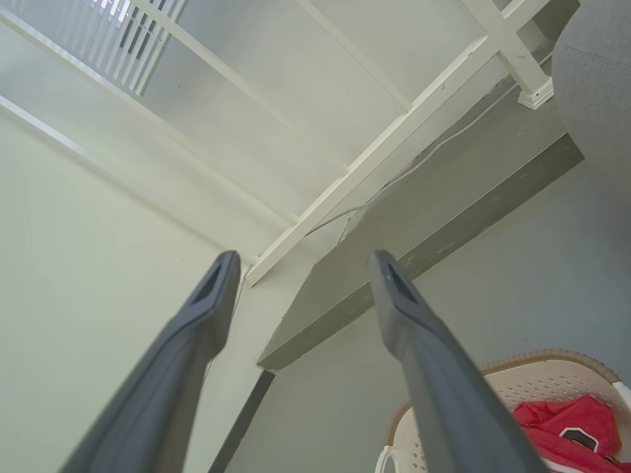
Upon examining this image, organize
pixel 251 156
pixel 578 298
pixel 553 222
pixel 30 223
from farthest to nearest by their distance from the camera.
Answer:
1. pixel 251 156
2. pixel 30 223
3. pixel 553 222
4. pixel 578 298

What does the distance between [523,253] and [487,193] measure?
0.131m

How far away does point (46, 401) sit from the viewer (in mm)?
731

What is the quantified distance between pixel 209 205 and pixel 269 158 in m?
0.235

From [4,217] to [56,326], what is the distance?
0.947ft

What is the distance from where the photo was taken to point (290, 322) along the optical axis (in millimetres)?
989

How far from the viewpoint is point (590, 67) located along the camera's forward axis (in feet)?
0.997

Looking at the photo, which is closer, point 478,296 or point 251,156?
point 478,296

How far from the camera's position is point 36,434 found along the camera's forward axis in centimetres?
71.6

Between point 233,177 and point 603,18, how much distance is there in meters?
0.678

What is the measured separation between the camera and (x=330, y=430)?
2.380 ft

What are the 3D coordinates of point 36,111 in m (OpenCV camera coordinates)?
(-0.696, -0.312, 0.742)

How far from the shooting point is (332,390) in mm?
793

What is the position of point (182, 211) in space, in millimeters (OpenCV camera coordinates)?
(-370, -67, 876)

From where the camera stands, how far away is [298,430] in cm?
80.6

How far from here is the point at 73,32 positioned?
803 millimetres

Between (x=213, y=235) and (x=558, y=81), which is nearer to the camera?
(x=558, y=81)

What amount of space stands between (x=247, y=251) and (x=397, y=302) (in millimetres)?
913

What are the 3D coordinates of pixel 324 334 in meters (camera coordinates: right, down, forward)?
(0.026, 0.275, 0.913)

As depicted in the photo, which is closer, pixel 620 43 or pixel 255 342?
pixel 620 43

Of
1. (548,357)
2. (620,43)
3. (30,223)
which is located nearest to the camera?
(620,43)

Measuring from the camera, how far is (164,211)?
2.841 ft

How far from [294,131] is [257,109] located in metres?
0.272
